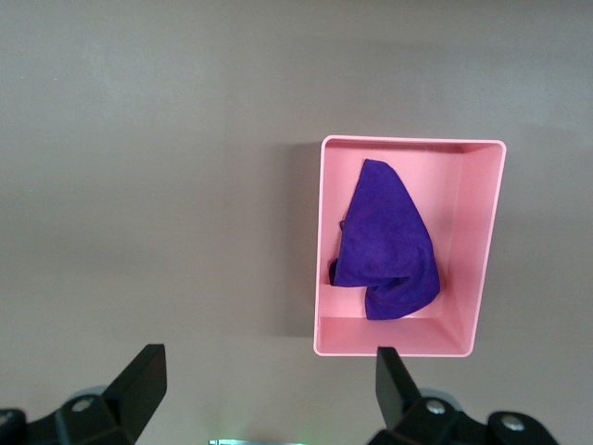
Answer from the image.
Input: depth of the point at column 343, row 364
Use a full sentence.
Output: The distance between the lens and the point at column 343, row 364 is 656 mm.
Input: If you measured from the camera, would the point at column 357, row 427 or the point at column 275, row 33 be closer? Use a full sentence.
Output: Looking at the point at column 357, row 427 and the point at column 275, row 33, the camera sits closer to the point at column 275, row 33.
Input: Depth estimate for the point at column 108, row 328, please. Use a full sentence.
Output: The point at column 108, row 328 sits 632 mm from the camera.
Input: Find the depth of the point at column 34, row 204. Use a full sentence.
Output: In this image, the depth of the point at column 34, row 204 is roughly 574 mm.
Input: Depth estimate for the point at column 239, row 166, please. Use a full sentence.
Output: From the viewpoint of this photo, the point at column 239, row 166 is 562 mm away.
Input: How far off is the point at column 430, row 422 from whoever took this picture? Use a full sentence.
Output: Measured from the camera, the point at column 430, row 422 is 98 mm away.
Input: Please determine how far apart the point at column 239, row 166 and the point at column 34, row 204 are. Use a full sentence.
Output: The straight-line distance between the point at column 239, row 166 and the point at column 34, row 204 is 339 mm.
